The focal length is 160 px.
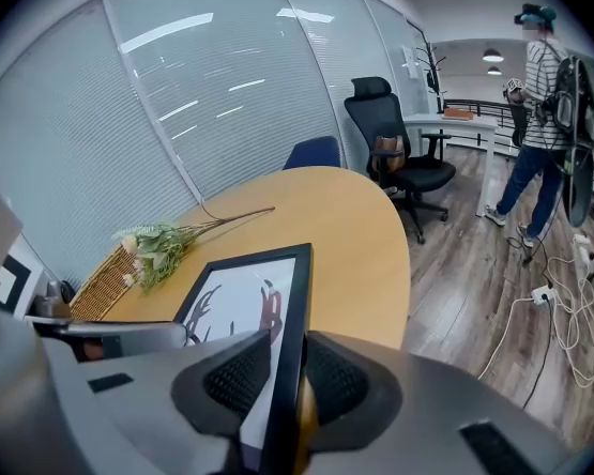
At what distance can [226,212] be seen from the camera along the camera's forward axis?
433mm

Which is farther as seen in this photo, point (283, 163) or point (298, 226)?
point (283, 163)

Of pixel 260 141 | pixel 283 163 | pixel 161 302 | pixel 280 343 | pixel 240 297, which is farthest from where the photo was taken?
pixel 283 163

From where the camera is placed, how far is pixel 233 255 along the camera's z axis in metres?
0.228

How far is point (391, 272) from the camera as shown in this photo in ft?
0.399

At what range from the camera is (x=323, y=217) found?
229 mm

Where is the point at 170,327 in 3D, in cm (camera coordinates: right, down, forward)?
(-10.5, 7.4, 10.0)

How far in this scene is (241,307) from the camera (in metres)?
0.131

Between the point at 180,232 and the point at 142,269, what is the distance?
0.326 ft

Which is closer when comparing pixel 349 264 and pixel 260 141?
pixel 349 264

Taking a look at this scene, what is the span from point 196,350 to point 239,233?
0.769 ft

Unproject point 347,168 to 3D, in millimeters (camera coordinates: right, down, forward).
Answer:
(405, -559, 1229)

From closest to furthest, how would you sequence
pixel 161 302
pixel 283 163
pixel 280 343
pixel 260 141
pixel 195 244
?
1. pixel 280 343
2. pixel 161 302
3. pixel 195 244
4. pixel 260 141
5. pixel 283 163

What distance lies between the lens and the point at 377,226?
17.5 centimetres

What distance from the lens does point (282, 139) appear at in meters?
0.889

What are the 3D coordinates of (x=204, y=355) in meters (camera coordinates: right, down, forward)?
(-0.044, 0.056, 0.059)

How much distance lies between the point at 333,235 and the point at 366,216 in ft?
0.174

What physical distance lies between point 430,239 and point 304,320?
1288 millimetres

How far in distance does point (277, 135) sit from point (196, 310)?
992mm

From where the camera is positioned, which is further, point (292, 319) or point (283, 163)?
point (283, 163)

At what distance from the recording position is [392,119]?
1.000 m

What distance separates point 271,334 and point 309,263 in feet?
0.229

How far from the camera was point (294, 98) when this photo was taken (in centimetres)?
82.8
